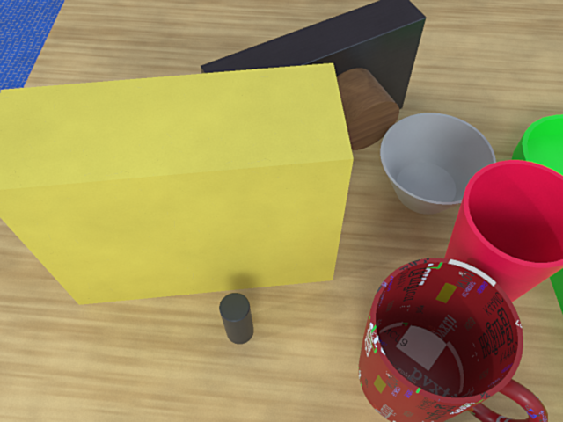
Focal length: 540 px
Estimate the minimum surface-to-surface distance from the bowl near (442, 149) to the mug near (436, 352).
7 centimetres
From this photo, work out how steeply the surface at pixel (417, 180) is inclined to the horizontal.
0 deg
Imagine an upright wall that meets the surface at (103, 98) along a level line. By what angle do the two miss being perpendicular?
0 deg
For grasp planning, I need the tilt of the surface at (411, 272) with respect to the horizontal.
89 deg
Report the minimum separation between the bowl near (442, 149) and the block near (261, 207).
5 centimetres
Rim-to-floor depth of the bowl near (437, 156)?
4 centimetres
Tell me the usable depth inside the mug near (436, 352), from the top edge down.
10 centimetres
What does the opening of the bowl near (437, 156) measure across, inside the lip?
9 centimetres
